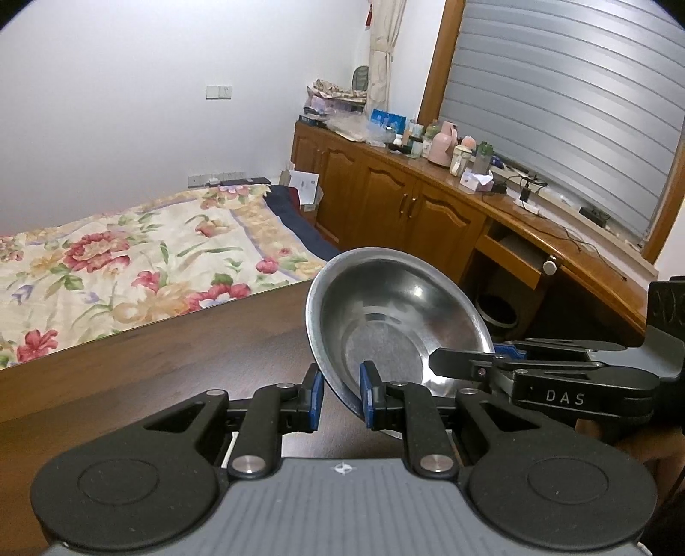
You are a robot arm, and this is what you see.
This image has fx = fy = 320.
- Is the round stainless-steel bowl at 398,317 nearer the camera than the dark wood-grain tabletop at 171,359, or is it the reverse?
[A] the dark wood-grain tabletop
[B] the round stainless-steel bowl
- [B]
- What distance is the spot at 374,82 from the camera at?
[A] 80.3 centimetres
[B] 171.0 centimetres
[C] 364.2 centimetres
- [B]
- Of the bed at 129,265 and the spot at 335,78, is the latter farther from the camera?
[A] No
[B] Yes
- [B]
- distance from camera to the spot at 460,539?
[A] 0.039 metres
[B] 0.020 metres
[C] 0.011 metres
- [A]
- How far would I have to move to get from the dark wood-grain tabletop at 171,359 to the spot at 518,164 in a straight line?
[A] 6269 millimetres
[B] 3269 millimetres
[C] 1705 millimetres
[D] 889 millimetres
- [C]
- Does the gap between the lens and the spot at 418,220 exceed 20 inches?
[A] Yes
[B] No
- [A]
